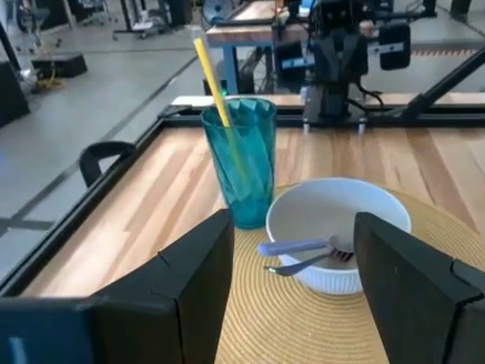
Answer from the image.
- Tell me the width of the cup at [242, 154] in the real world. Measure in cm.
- 7.4 centimeters.
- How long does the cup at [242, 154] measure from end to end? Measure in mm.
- 177 millimeters.
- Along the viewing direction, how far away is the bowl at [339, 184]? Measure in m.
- 0.458 meters.
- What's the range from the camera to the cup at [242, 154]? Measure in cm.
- 43.1 centimeters.
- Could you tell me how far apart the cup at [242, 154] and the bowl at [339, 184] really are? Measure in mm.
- 129 millimeters.
